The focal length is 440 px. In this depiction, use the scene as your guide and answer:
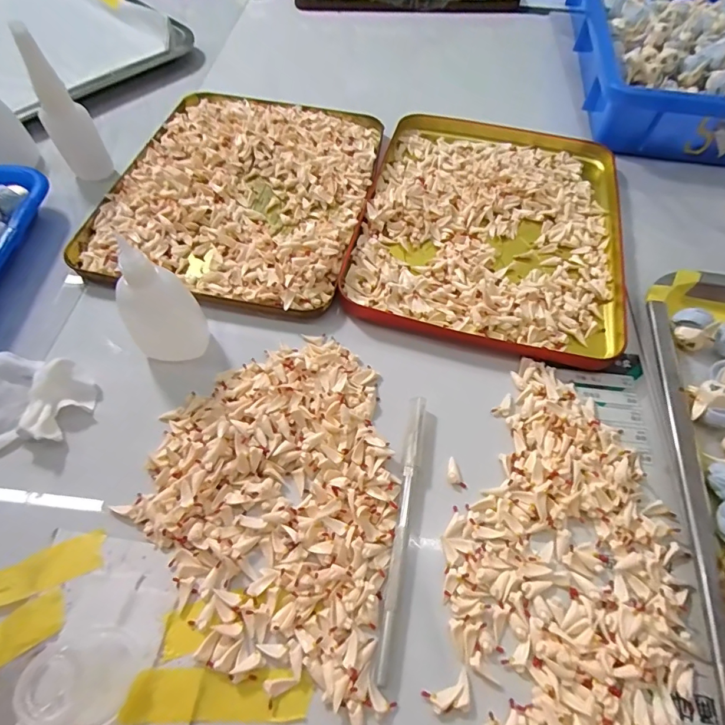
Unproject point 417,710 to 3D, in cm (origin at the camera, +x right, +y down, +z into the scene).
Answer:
(2.5, 15.8, 20.1)

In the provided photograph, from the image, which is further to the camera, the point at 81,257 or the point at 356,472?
the point at 81,257

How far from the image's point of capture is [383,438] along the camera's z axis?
26.3 centimetres

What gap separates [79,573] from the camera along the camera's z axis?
22.3 cm

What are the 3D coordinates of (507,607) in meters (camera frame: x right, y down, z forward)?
(0.073, 0.123, 0.222)

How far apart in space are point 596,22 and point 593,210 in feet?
0.747

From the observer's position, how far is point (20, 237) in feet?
1.066

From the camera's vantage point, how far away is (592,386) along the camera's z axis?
293 millimetres

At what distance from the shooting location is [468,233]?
0.358m

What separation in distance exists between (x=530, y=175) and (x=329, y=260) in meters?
0.199

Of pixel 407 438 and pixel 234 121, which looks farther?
pixel 234 121

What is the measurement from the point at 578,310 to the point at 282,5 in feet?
1.861

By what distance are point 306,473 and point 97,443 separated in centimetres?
13.0

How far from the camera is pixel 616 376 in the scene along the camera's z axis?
0.976ft

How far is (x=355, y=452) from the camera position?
0.258m

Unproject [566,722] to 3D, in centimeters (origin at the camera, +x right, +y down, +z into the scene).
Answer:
(9.0, 15.9, 19.6)

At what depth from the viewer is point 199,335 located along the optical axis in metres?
0.293

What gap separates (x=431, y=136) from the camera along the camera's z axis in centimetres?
43.5

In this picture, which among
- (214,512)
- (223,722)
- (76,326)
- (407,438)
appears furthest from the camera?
(76,326)

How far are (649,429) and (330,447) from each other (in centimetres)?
19.8

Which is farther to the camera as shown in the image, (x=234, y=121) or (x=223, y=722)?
(x=234, y=121)

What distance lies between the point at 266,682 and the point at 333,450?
0.370 feet

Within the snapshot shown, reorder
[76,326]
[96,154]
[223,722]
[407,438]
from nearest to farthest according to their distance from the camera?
[223,722], [407,438], [76,326], [96,154]
